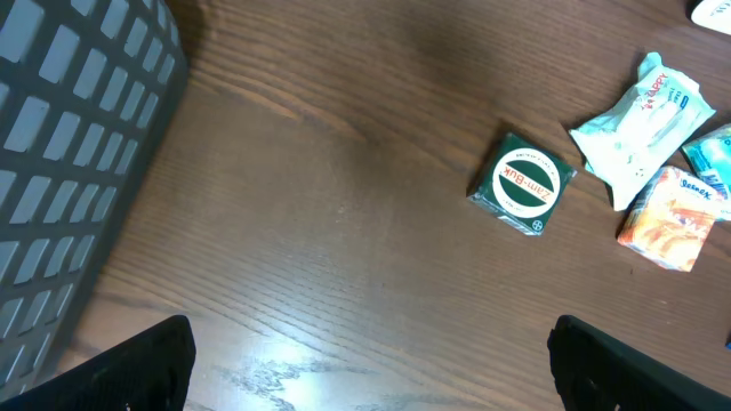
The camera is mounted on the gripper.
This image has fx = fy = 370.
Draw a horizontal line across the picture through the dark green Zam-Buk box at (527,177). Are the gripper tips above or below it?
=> below
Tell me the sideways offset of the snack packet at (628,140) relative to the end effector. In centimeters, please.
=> right: 21.0 centimeters
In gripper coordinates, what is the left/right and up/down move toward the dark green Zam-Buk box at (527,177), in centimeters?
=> right: 12.9 centimeters, down: 3.8 centimeters
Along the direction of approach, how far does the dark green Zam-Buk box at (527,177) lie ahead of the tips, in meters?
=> around 0.208 meters
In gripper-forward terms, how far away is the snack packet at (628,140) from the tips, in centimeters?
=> around 21.8 centimeters
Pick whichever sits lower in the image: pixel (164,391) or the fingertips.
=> pixel (164,391)
